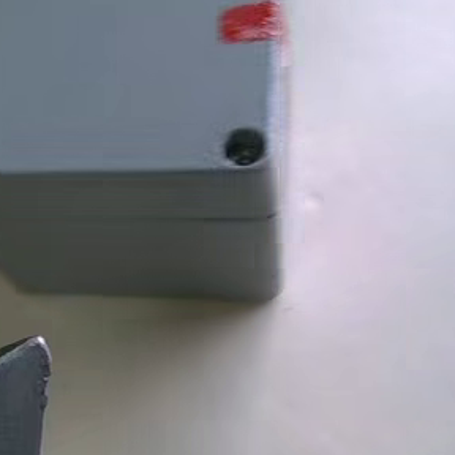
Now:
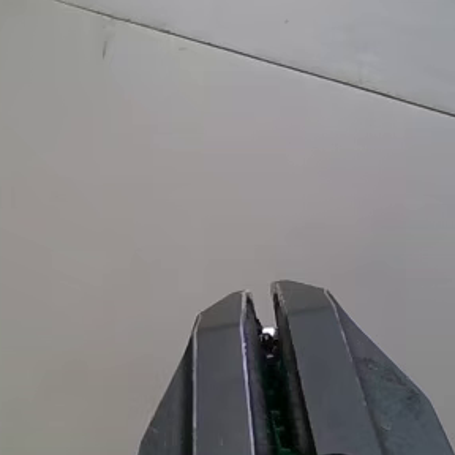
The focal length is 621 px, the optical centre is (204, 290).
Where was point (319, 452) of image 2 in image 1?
on the gripper
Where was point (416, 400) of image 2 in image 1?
on the gripper
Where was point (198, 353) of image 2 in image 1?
on the gripper
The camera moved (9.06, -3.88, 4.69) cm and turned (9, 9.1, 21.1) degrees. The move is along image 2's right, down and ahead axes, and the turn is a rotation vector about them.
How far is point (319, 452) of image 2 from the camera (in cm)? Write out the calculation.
In image 1: it moves with the camera, so can't triangulate
Depth ≈ 6.2 cm
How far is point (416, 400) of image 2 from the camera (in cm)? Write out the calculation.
In image 1: it moves with the camera, so can't triangulate
Depth ≈ 6.7 cm
